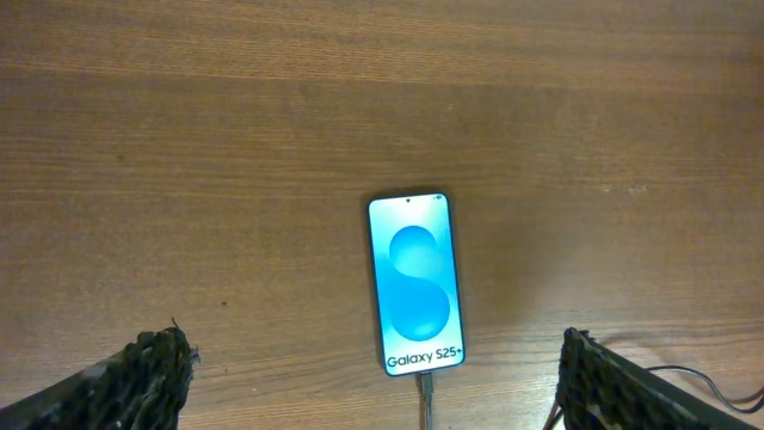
**Question:** Lateral shift needed to align the end effector with the phone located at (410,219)?
a: right 1.0 inches
b: left 1.0 inches
**Answer:** a

**Question:** Would a 13 inches advance of the TCP along its approach vector fall short of the phone?
a: Yes
b: No
**Answer:** b

